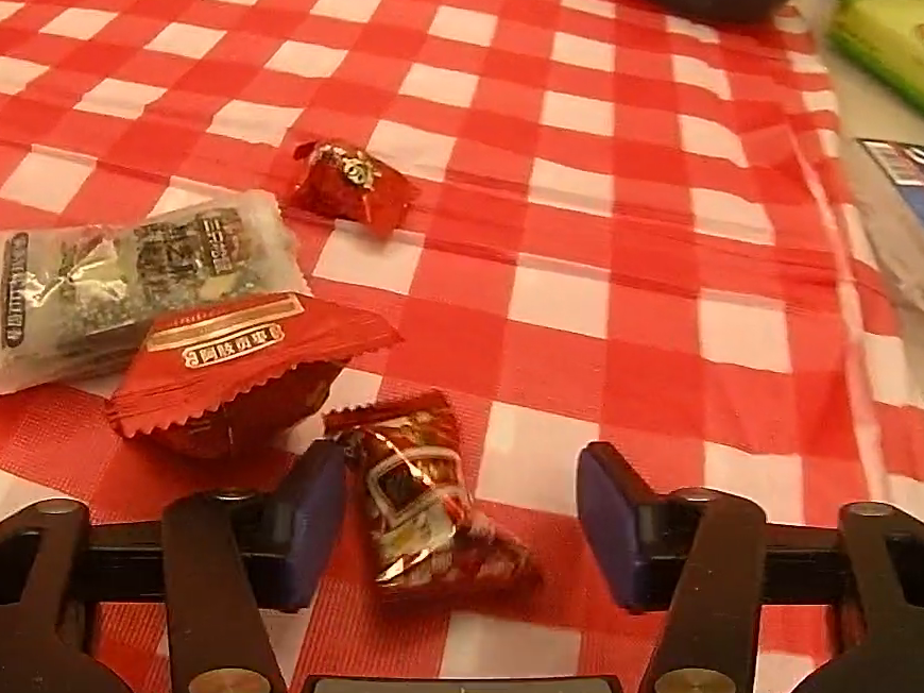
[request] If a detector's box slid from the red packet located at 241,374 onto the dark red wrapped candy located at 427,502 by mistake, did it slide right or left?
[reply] right
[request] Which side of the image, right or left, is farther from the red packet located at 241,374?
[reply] right
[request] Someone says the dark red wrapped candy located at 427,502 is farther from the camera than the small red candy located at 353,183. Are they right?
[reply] no
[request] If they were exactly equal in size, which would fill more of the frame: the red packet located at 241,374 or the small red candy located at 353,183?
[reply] the red packet
